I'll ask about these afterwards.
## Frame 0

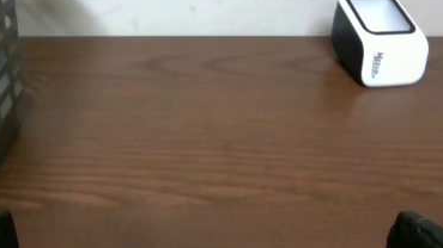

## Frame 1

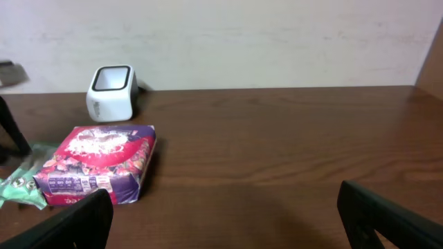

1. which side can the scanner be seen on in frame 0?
right
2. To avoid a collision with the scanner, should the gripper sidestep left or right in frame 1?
right
